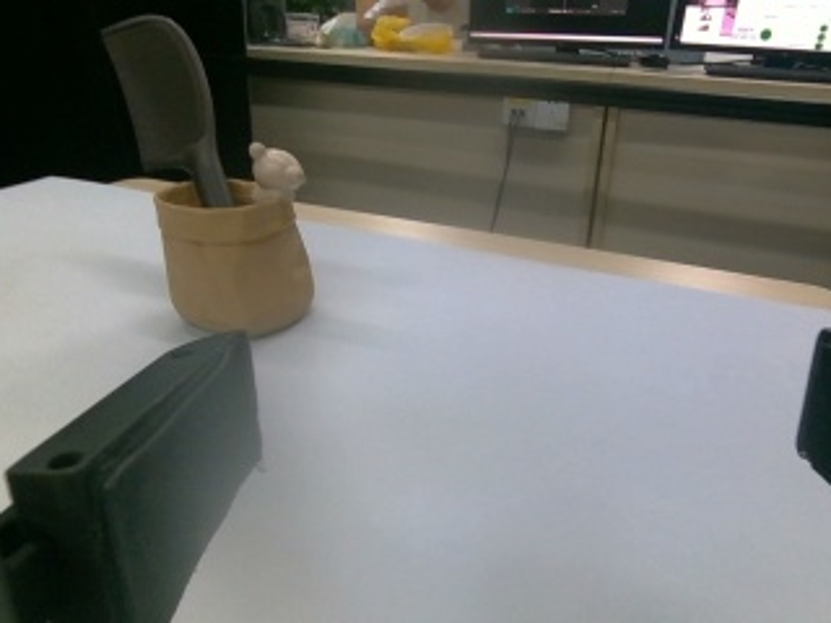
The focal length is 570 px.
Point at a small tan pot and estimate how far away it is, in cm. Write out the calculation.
Pixel: (237, 271)
Opposite edges: (168, 267), (301, 245)
Size in the image = sqrt((301 - 168)**2 + (267 - 245)**2) = 135 px
Actual size ~ 7.5 cm
Distance from the camera = focal length * actual size / size in the image = 570 * 7.5 / 135 = 31.7 cm
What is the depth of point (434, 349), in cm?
32.9
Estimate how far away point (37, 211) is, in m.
0.52
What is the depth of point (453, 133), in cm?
158.3
